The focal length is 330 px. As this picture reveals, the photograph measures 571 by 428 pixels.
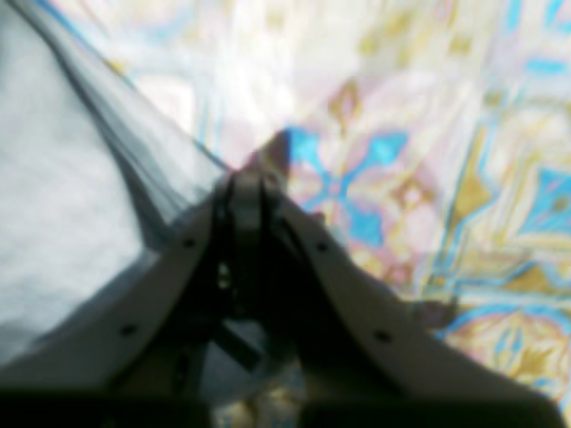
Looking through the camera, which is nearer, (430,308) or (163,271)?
(163,271)

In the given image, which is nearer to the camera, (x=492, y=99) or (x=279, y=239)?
(x=279, y=239)

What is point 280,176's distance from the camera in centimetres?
12.8

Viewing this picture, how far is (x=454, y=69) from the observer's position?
124 millimetres

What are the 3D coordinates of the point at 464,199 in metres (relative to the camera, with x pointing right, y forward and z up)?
(0.071, 0.137, 0.006)

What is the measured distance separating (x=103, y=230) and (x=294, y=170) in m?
0.081

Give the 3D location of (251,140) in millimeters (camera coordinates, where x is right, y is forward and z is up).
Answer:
(-13, 123, 28)

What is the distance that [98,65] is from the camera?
111mm

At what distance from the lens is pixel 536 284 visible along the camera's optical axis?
151mm

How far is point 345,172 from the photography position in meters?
0.130

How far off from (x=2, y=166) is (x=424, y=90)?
163 mm

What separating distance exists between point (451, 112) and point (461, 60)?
0.058 ft

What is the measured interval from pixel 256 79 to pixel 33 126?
86mm

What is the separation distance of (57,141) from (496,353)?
0.208 meters

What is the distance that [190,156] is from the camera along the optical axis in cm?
12.2

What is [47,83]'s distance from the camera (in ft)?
0.360

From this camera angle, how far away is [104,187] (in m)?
0.122

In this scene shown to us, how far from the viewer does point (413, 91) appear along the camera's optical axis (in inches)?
4.90

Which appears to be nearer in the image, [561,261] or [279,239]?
[279,239]

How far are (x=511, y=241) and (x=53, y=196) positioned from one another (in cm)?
18.7

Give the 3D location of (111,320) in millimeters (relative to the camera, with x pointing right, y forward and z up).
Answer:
(-32, 57, -20)
